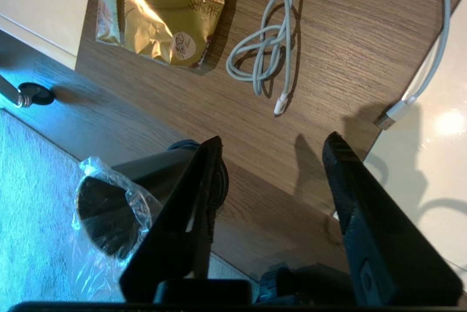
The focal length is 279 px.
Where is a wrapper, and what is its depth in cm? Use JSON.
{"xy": [160, 30], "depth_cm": 24.9}
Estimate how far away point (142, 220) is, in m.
0.502
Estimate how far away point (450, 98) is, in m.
0.236
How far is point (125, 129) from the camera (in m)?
0.889
